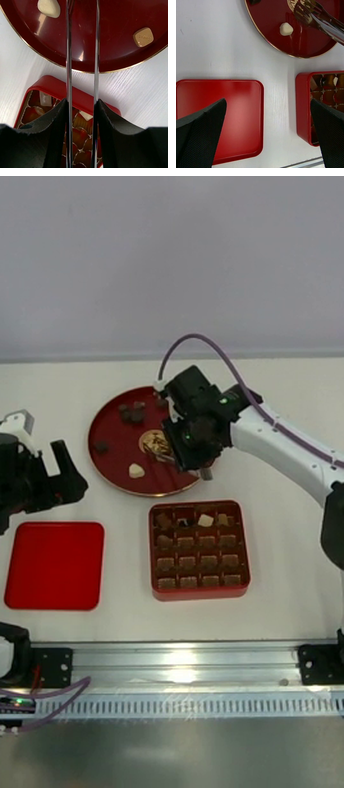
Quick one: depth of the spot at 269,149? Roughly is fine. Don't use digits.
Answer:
thirty-five centimetres
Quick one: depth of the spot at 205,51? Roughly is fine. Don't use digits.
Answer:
thirty centimetres
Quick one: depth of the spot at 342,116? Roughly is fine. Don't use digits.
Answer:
nine centimetres
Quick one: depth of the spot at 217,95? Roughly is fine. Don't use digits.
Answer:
thirty-one centimetres
